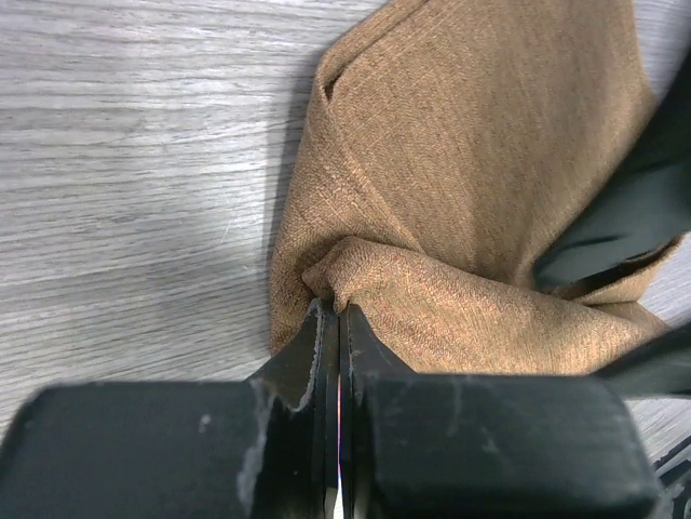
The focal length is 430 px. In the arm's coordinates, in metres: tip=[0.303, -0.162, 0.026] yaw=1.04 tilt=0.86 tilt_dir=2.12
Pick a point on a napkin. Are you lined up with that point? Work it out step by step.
Napkin: at (476, 161)
Spot straight below the gripper: (318, 304)
Offset right in the image: about 0.077 m
Offset up in the image: about 0.057 m
Image right, in the arm's axes = (cos(yaw), sin(yaw)) = (cos(1.04), sin(1.04)) = (0.506, 0.862)
Image up, in the arm's axes = (-sin(yaw), cos(yaw)) = (-0.862, 0.506)
Move = offset right * image right + offset up * image up = 0.077 * (0.506, 0.862) + 0.057 * (-0.862, 0.506) = (-0.010, 0.095) m
New position = tip + move = (0.303, -0.162) + (-0.010, 0.095) = (0.293, -0.067) m
Distance to move = sqrt((-0.010)^2 + 0.095^2) = 0.096 m
Lined up (within 0.02 m)? 0.096 >= 0.02, so no
